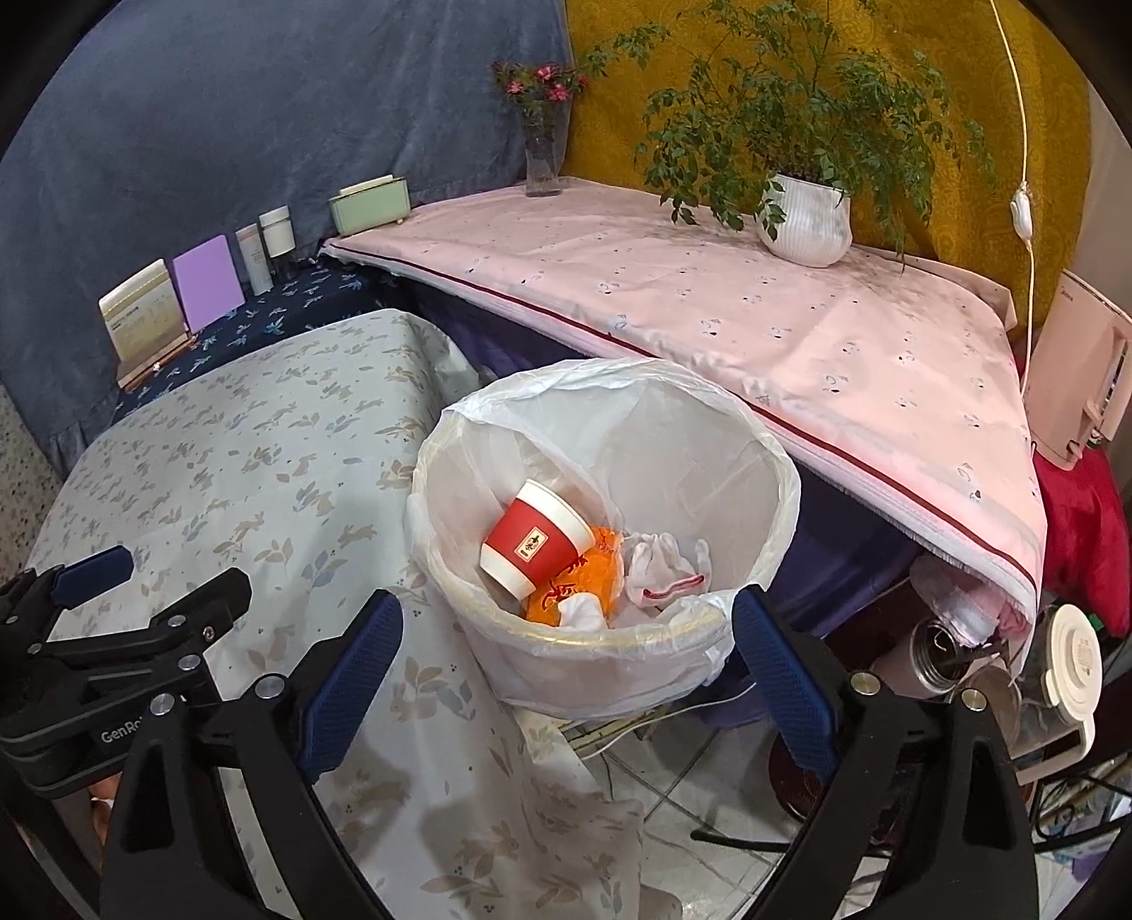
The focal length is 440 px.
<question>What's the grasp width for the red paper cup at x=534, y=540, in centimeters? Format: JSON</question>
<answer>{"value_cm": 8.8}</answer>
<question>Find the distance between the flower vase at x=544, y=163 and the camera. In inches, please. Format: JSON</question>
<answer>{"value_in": 37.4}</answer>
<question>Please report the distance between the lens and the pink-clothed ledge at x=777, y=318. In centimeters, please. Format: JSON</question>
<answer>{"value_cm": 39.2}</answer>
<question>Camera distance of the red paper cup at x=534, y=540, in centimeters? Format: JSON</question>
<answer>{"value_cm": 36.0}</answer>
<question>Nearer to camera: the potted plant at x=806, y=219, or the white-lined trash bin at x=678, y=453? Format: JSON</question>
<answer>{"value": "white-lined trash bin"}</answer>
